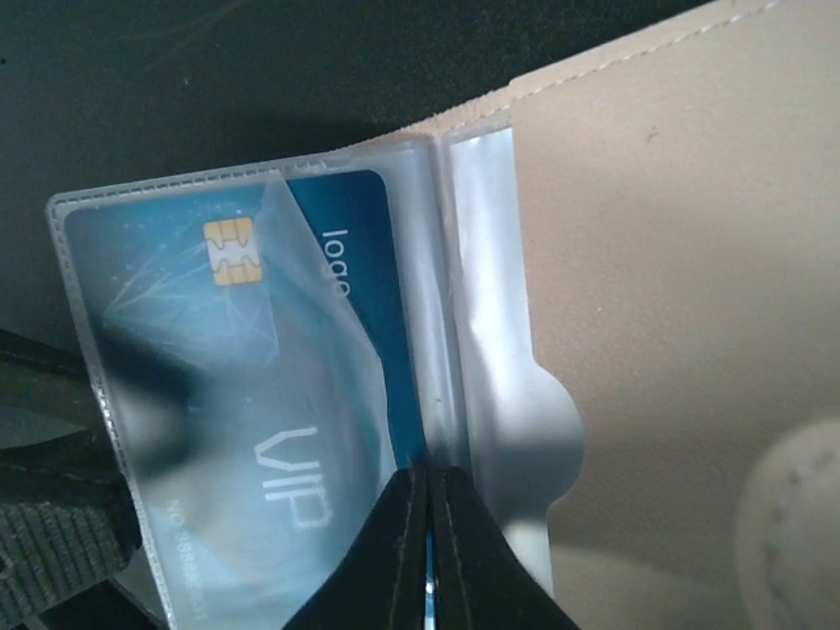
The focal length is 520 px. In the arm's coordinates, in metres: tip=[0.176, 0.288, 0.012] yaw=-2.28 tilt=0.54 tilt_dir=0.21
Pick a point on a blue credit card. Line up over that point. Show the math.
Blue credit card: pixel (263, 328)
Where the gripper would land: (436, 487)
Gap right in the image ≈ -0.027 m
Gap up in the image ≈ 0.032 m
Image right, in the arm's axes = (cos(yaw), sin(yaw)) = (cos(-2.28), sin(-2.28)) = (-0.651, -0.759)
Image up, in the arm's axes = (-sin(yaw), cos(yaw)) = (0.759, -0.651)
Move = gap right × image right + gap up × image up = -0.027 × (-0.651, -0.759) + 0.032 × (0.759, -0.651) = (0.042, 0.000) m
Goal = tip + move = (0.176, 0.288) + (0.042, 0.000) = (0.218, 0.288) m
Distance to move = √(0.042² + 0.000²) = 0.042 m
Lined up before the move (within 0.02 m)? 0.042 ≥ 0.02, so no
